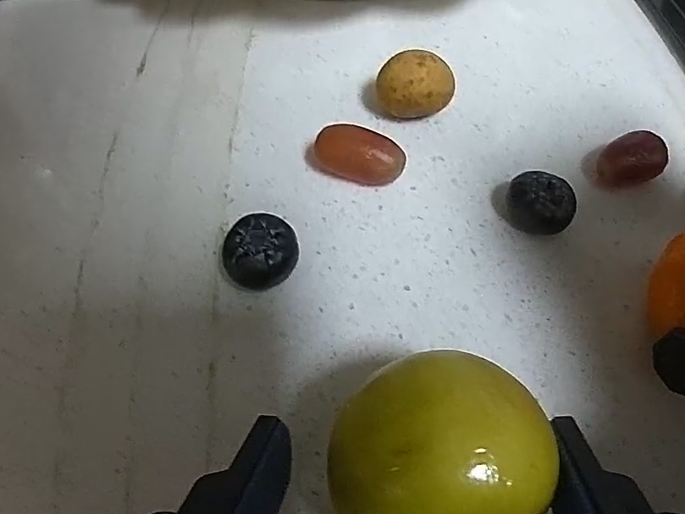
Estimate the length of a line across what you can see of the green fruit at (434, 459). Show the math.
Real span ≈ 4.4 cm
Edge pixels: (336, 513), (538, 404)
Span in the image = √((538 − 336)² + (513 − 404)²) = 230 px
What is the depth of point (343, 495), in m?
0.09
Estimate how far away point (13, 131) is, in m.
0.17
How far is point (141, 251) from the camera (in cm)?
15.0
